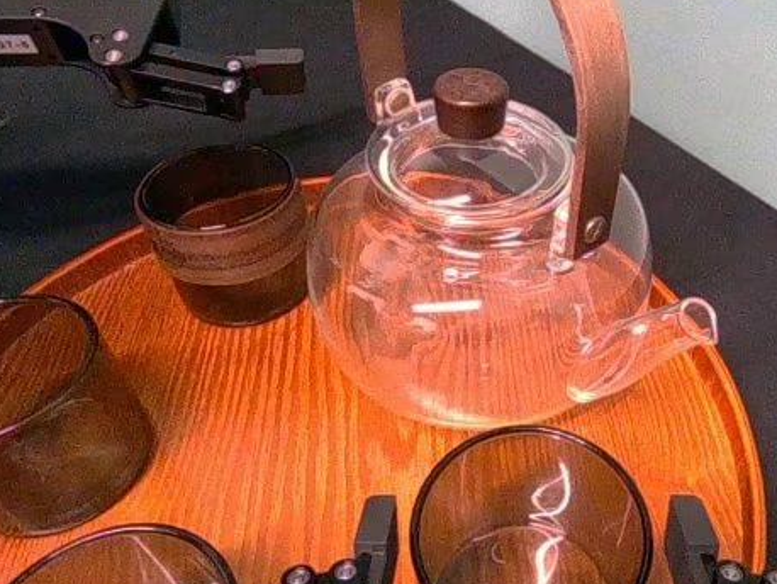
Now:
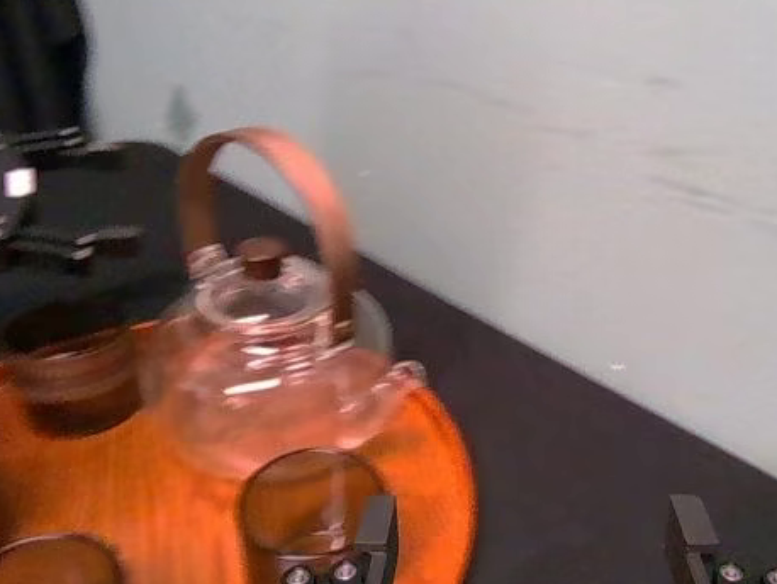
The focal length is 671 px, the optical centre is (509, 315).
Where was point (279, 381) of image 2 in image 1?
[485, 302]
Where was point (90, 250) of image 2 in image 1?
[243, 80]
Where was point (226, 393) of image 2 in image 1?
[411, 309]
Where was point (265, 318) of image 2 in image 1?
[470, 200]
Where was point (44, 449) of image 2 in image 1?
[200, 337]
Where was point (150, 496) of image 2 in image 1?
[314, 424]
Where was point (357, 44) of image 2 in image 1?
out of view
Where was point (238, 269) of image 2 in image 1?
[434, 116]
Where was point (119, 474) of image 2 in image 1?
[281, 385]
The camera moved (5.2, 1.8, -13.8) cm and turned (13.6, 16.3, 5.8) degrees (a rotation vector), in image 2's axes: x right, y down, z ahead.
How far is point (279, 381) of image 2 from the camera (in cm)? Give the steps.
Same point in image 1: (485, 302)
Lens distortion: small
With the camera's turn undone = (485, 302) rotated by (-13.6, -16.3, -5.8) degrees = (290, 481)
Shift in y = 481 - 381 = 100 px
Pixels from centre = 481 - 315 = 166 px
Depth = (focal length * move down - pixels from centre * move ahead) / shift = (671 * 1.8 - 166 * (-13.8)) / 100 = (1207.8 - (-2290.8)) / 100 = 3498.6 / 100 = 35.0 cm
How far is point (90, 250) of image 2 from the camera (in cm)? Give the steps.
Same point in image 1: (243, 80)
Lens distortion: small
With the camera's turn undone = (243, 80) rotated by (-13.6, -16.3, -5.8) degrees = (-10, 265)
Shift in x = -10 - 90 = -100 px
Pixels from centre = -10 - 509 = -519 px
Depth = (focal length * move right - pixels from centre * move ahead) / shift = (671 * 5.2 - (-519) * (-13.8)) / (-100) = (3489.2 - 7162.2) / (-100) = -3673 / (-100) = 36.7 cm
